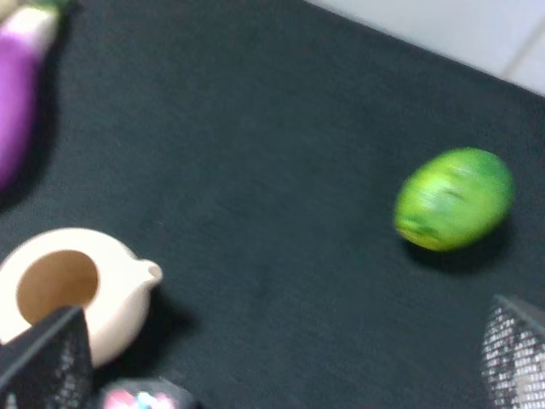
The spot at (521, 83) sits 18.3 inches from the camera.
The spot at (252, 319) sits 14.0 inches from the camera.
Relative to the camera, the spot at (451, 376) sits at a depth of 14.0 inches.
Taking depth into account, the spot at (252, 319) and the spot at (26, 56) are 10.5 inches apart.
When the spot at (26, 56) and the spot at (260, 374) are compared by camera distance, the farther is the spot at (26, 56).
The straight-line distance between the spot at (195, 162) and the spot at (260, 374) is 6.4 inches.
